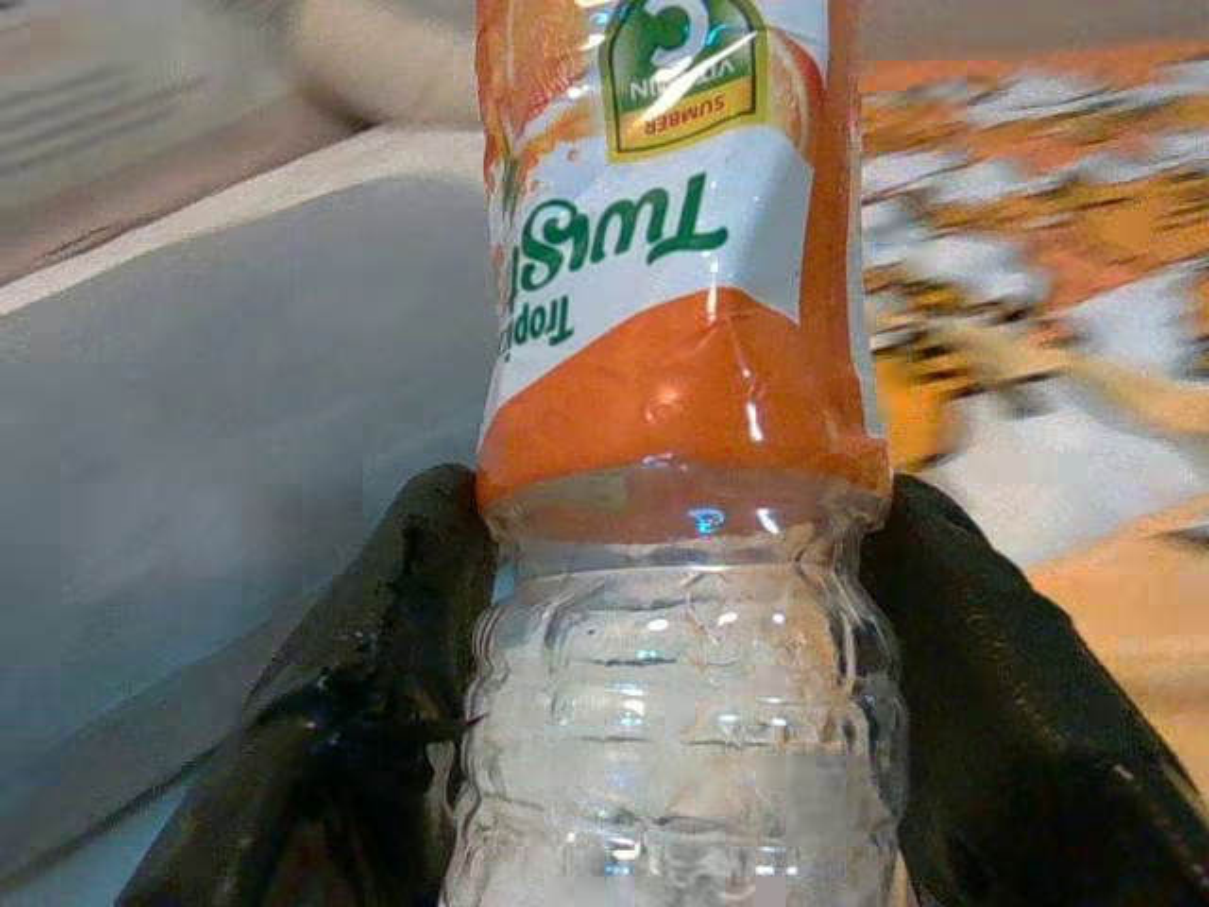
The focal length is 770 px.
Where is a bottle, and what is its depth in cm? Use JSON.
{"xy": [686, 735], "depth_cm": 6.6}
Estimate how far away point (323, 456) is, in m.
0.257
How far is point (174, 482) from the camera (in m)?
0.238
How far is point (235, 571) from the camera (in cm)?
24.0
